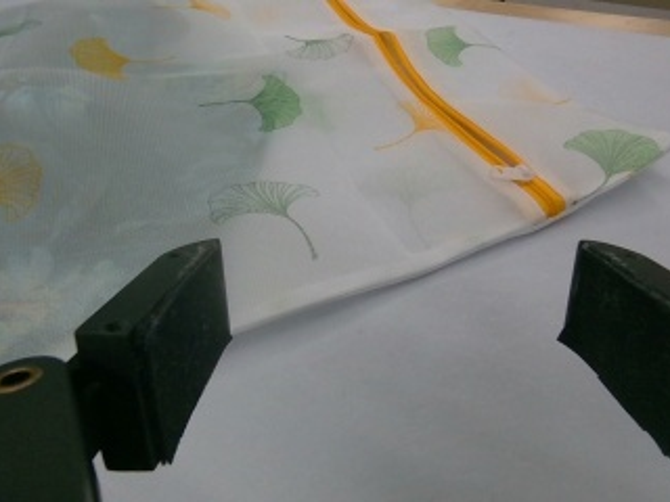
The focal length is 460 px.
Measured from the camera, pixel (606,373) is 83 mm away.
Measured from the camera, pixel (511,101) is 287 mm away.
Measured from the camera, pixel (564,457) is 145 mm away.
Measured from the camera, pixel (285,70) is 331 mm away.
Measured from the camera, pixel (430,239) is 213 mm away.
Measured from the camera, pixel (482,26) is 374 mm away.
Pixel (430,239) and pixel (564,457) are 105 mm apart.
